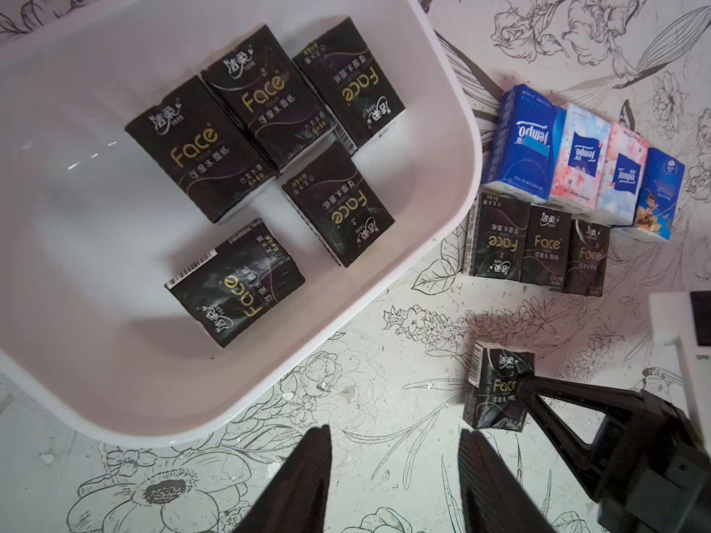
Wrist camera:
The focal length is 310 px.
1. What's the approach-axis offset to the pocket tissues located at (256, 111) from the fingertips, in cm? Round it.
Approximately 14 cm.
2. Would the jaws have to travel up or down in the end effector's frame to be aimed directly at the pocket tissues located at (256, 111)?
Go up.
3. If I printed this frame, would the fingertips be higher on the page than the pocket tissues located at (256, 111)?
No.
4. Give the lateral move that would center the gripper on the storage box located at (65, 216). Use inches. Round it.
About 7 in left, I think.
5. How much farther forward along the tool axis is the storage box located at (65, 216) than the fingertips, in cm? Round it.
11 cm or so.
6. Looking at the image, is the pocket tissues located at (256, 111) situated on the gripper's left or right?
Left, I think.
